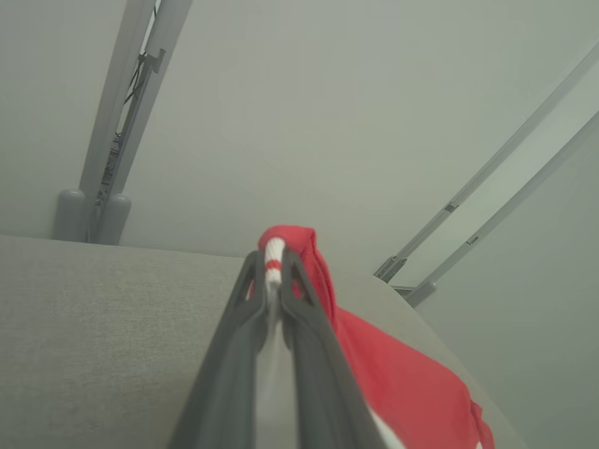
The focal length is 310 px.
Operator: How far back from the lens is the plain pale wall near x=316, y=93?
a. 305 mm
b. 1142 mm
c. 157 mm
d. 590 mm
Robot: d
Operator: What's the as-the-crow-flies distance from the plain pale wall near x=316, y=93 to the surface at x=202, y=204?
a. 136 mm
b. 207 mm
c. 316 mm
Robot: c
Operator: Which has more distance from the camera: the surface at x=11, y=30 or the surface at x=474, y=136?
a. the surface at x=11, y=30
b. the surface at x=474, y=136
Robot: b
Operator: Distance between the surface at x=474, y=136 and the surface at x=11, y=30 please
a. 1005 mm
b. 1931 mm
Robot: a
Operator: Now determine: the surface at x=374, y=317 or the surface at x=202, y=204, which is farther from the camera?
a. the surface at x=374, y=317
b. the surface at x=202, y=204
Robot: b
